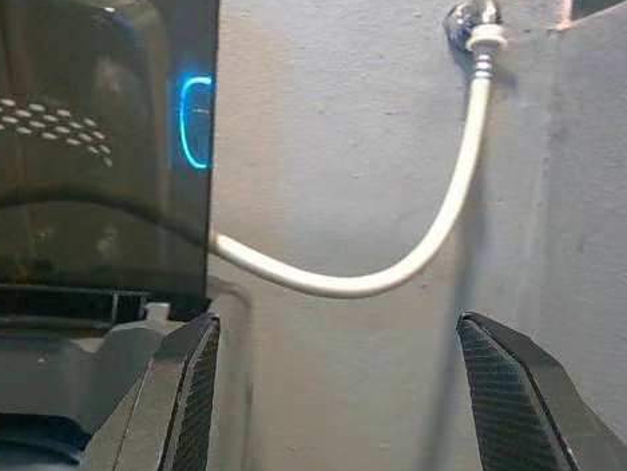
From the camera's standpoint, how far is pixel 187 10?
37.7cm

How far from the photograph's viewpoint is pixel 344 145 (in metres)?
0.576

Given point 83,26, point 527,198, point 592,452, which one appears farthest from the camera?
point 527,198

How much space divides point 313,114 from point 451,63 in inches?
5.96

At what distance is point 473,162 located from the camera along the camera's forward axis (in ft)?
1.538

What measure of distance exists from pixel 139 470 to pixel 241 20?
55.1 cm

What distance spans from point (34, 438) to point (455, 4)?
0.564 meters

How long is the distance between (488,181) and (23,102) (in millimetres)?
448

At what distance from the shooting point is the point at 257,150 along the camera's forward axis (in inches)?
22.44

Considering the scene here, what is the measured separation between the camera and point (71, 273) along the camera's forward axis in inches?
15.70

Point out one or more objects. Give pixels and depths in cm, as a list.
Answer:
- wall tap (483,12): 51.2 cm

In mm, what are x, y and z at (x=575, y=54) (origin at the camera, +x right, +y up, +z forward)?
(258, 179, 555)

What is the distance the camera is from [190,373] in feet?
0.279

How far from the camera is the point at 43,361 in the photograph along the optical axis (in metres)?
0.380

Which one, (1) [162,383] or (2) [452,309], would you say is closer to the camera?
(1) [162,383]

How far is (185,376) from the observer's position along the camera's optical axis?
0.277 feet

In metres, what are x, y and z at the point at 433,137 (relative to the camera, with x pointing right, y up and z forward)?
(0.126, 0.103, 0.581)

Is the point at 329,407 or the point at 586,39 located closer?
the point at 586,39
